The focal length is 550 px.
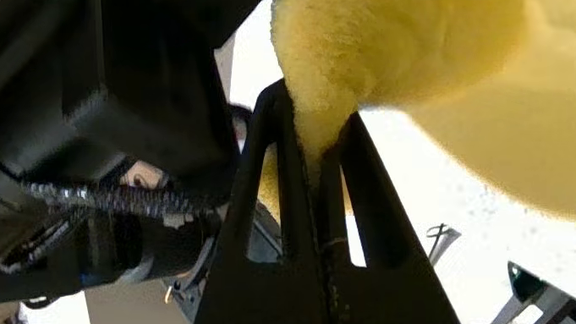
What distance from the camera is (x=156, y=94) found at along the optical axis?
140mm

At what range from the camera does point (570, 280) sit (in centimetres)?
28.3

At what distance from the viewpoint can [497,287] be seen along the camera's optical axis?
1101 millimetres

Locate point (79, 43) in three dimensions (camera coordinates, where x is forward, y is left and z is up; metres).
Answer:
(0.141, 0.056, 0.032)

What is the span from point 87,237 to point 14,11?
33.5cm

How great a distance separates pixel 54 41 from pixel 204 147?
0.053 m

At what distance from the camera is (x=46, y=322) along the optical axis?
5.318 ft

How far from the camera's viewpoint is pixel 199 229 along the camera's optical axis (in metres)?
0.550

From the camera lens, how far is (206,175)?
15.6cm

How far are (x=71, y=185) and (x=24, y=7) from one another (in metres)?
0.057

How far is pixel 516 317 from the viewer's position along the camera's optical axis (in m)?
1.095

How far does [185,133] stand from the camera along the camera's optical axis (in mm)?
144

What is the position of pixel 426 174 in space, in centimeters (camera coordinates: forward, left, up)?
(32.8, -8.0, -0.6)

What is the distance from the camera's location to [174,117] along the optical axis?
14.2 cm

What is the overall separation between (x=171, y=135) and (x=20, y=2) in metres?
0.063

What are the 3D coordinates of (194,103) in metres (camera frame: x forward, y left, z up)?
(0.152, 0.026, 0.017)
